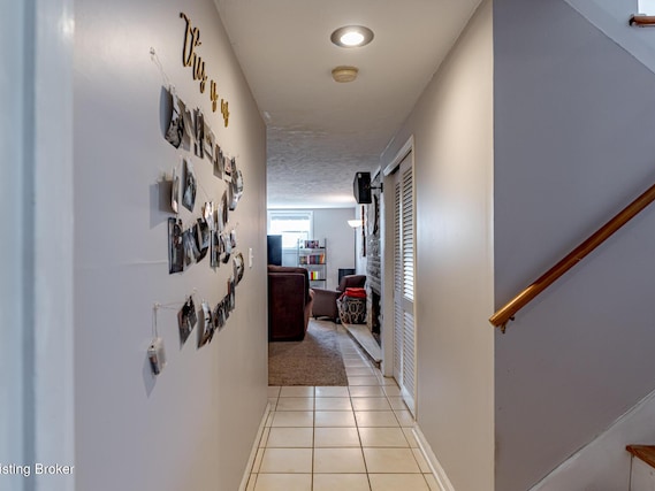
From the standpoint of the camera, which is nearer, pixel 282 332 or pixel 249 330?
pixel 249 330

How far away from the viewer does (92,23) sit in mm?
633

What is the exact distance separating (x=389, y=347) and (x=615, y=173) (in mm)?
2705

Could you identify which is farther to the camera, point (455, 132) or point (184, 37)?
point (455, 132)

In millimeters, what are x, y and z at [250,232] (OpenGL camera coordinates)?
(-448, 73, -2239)

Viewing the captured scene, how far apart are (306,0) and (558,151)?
1105mm

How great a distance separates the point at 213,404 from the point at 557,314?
1.28 meters

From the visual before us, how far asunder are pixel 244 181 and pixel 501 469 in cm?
169

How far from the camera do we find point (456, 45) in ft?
6.05

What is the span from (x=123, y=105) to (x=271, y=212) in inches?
332

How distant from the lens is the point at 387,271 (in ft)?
12.5

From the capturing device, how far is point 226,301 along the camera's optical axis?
1.57m

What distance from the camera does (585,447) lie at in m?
1.43

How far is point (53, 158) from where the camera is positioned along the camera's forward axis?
379 millimetres

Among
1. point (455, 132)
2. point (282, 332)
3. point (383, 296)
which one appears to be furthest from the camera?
point (282, 332)

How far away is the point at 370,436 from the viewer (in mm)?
2659

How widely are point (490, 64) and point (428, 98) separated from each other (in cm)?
88

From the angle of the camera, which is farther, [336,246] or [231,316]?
[336,246]

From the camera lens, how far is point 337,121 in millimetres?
2988

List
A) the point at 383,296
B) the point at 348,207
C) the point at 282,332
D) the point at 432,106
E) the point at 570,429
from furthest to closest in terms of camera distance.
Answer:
1. the point at 348,207
2. the point at 282,332
3. the point at 383,296
4. the point at 432,106
5. the point at 570,429

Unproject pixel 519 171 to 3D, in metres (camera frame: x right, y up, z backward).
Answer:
(0.70, 0.27, -1.45)

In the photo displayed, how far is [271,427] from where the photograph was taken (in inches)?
109

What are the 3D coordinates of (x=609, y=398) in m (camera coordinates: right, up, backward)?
(1.01, -0.55, -1.45)
